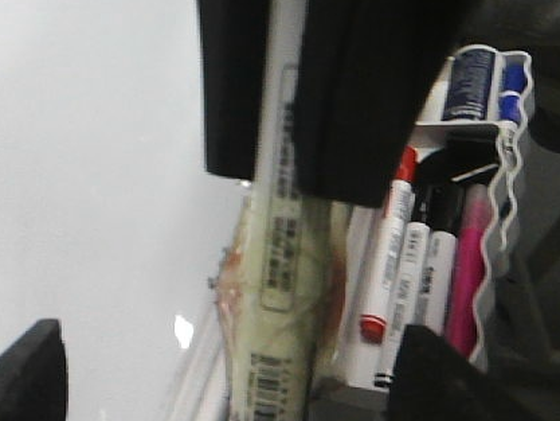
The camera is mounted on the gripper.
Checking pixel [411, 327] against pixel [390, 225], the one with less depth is pixel [411, 327].
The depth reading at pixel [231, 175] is 4.9 inches.
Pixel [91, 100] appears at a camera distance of 10.2 inches.
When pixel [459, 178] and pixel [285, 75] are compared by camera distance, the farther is pixel [459, 178].
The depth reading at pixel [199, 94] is 11.0 inches.
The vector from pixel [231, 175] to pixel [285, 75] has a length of 1.0 inches.
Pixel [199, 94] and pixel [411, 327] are 7.2 inches apart.
